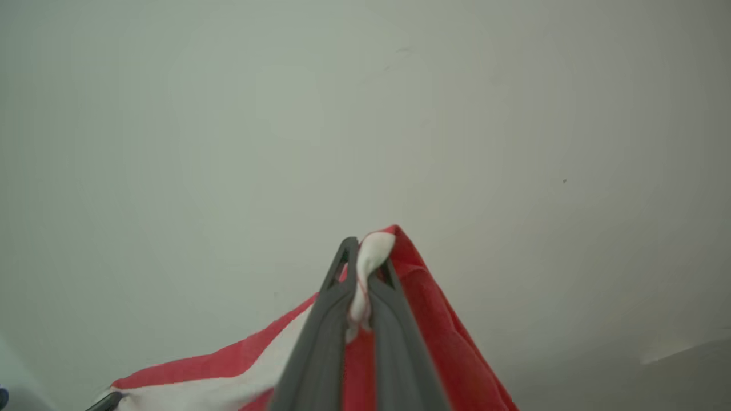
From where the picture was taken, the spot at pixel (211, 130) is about 45.4 cm away.
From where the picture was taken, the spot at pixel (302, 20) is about 42.5 cm away.
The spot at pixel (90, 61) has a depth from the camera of 46.2 cm.
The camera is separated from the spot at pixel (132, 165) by 46.9 cm.
